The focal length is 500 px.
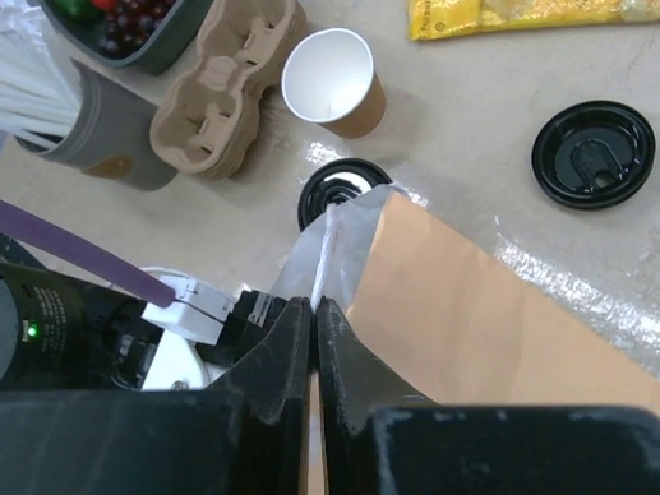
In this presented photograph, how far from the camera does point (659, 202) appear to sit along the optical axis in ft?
1.367

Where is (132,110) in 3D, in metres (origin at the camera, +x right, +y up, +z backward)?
(-0.211, 0.146, -0.528)

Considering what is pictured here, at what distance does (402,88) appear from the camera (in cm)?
51.4

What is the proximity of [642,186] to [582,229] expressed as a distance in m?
0.058

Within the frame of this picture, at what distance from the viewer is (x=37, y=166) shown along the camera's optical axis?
705 millimetres

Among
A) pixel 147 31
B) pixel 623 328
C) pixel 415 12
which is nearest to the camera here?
pixel 623 328

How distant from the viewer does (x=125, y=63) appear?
57.8cm

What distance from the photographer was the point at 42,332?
0.570ft

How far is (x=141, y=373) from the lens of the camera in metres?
0.218

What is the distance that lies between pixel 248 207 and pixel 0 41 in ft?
0.908

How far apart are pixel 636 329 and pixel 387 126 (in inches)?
11.39

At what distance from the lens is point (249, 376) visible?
8.6 centimetres

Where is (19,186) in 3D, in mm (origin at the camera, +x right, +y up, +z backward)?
(-450, 88, -714)

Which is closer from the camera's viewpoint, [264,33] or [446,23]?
[446,23]

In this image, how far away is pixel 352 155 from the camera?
52.5 centimetres

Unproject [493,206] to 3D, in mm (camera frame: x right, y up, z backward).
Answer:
(150, 38, -466)

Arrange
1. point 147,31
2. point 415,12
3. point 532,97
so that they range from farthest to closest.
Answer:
point 147,31 > point 415,12 > point 532,97

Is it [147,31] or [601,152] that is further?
[147,31]

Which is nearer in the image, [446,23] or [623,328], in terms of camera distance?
[623,328]

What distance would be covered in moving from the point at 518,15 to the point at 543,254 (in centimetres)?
22.0

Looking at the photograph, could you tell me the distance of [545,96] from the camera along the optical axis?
461 millimetres

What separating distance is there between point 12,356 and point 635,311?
43.5 cm

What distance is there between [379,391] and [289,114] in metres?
0.512
